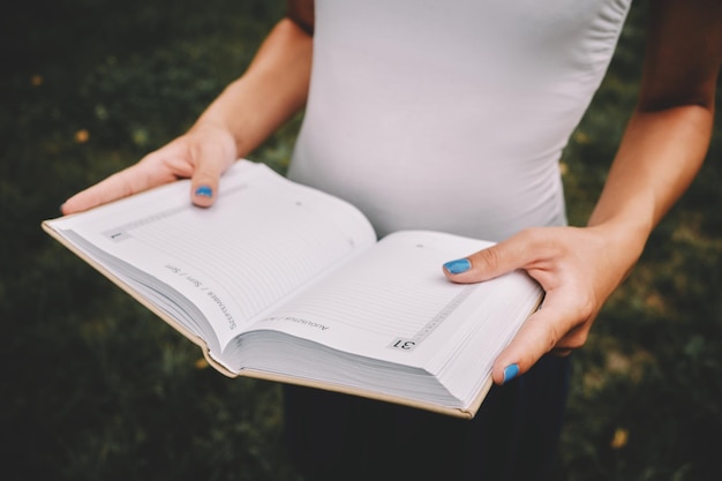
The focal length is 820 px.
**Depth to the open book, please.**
approx. 49.1 centimetres

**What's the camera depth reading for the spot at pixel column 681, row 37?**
approx. 51.4 centimetres

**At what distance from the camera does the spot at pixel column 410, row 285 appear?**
approx. 47.0 centimetres

